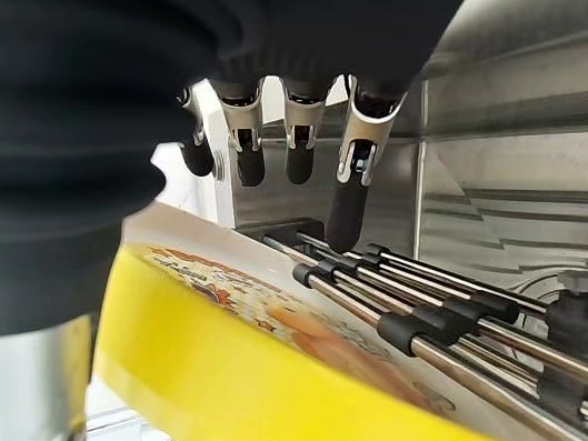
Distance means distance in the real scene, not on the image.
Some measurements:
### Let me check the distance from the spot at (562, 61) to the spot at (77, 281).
It's about 0.348 meters.

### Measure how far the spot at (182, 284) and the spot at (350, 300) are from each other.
Straight line: 0.112 meters.

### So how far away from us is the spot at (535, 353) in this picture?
Estimated at 0.123 meters.

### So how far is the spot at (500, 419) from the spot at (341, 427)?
About 0.058 meters.

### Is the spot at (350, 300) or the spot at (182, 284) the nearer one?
That would be the spot at (182, 284).

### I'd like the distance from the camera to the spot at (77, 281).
The camera is 0.054 meters from the spot at (77, 281).

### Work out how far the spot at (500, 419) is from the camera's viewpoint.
It's about 0.100 meters away.

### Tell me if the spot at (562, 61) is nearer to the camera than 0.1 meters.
Nope

